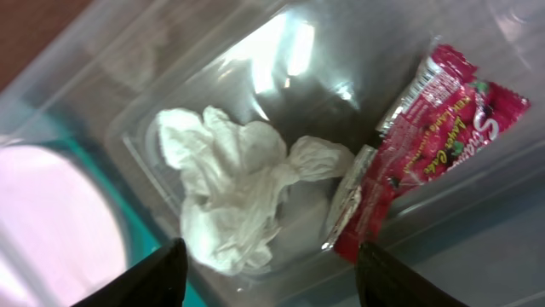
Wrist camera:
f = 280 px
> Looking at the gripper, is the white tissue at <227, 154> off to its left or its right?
Left, judging by the image.
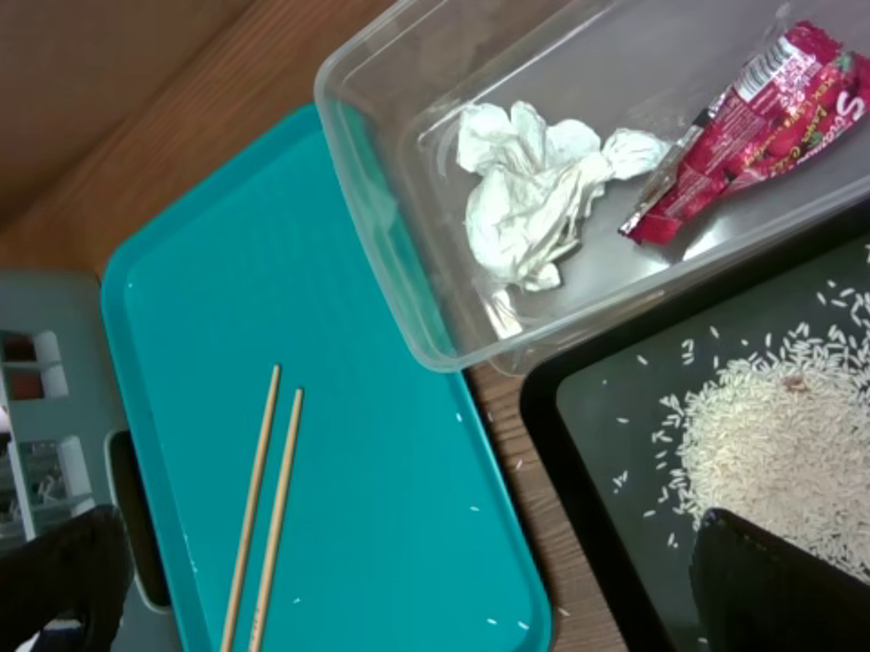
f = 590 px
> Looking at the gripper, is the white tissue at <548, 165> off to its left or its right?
Right, judging by the image.
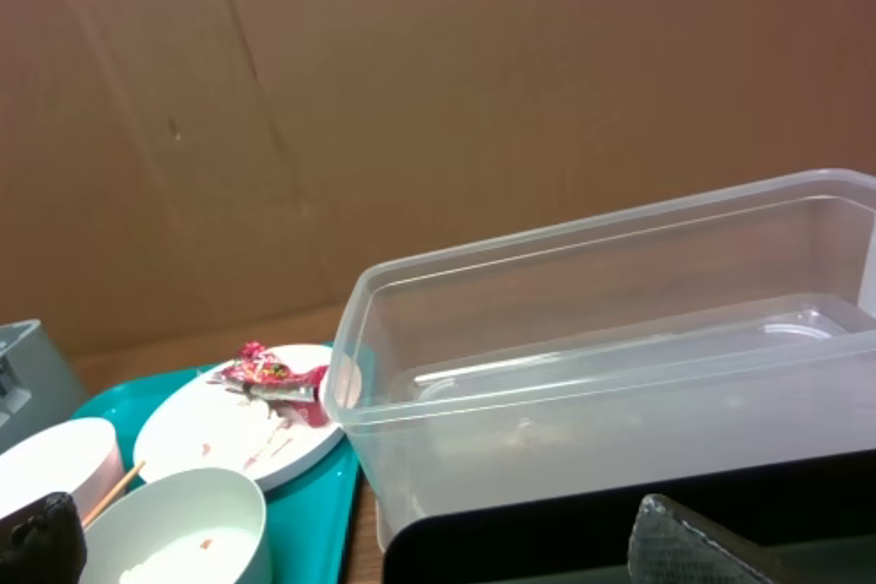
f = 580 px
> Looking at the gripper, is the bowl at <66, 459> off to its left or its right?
Left, judging by the image.
